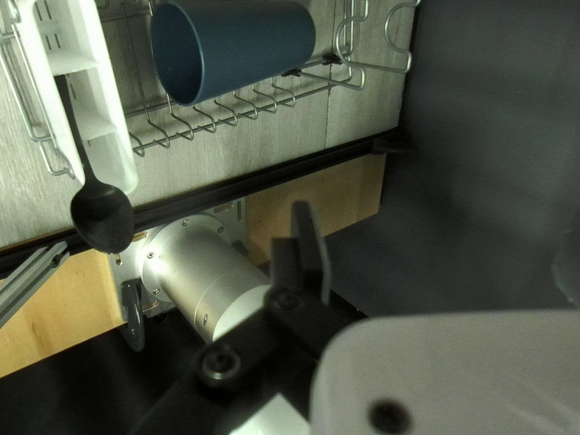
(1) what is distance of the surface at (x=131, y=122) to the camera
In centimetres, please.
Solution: ~43.8 cm
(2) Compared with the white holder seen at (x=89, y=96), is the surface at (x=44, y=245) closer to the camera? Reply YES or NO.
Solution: NO
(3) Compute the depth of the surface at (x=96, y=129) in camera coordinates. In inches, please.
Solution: ~13.1 in
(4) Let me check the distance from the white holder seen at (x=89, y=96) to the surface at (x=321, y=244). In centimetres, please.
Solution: ~29.2 cm
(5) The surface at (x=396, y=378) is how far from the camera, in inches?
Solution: ~2.9 in
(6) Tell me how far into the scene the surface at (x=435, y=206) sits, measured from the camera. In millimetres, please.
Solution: ~743 mm
